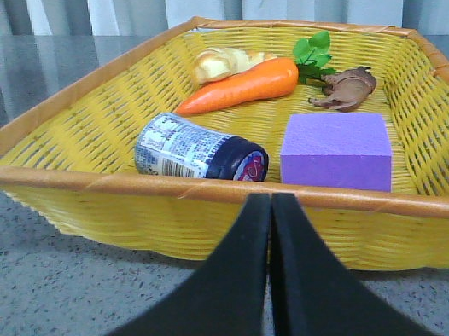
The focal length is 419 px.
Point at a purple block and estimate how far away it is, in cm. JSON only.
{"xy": [337, 150], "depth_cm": 23.5}
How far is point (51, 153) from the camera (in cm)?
25.8
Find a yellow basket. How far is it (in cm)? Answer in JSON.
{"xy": [409, 203], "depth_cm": 18.0}
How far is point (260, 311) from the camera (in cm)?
7.2
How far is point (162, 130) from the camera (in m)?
0.284
